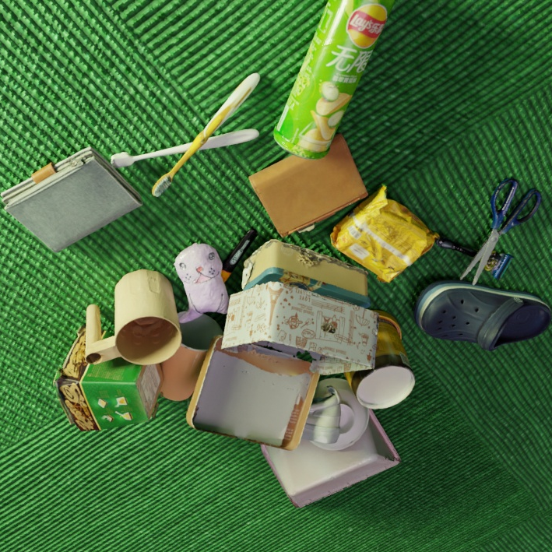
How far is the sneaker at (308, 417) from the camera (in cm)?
109.1
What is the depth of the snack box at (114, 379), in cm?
97.2
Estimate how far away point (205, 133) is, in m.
0.834
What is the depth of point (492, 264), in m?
1.059
